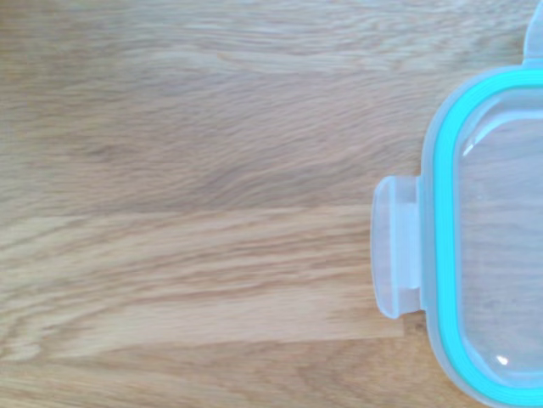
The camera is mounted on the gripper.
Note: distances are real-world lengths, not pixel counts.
Pixel (304, 334) lies at a distance from pixel (484, 269) of about 7.3cm.
Pixel (484, 269) sits 19.6cm from the camera.
Pixel (167, 129) lies at roughly 18.7cm from the camera.
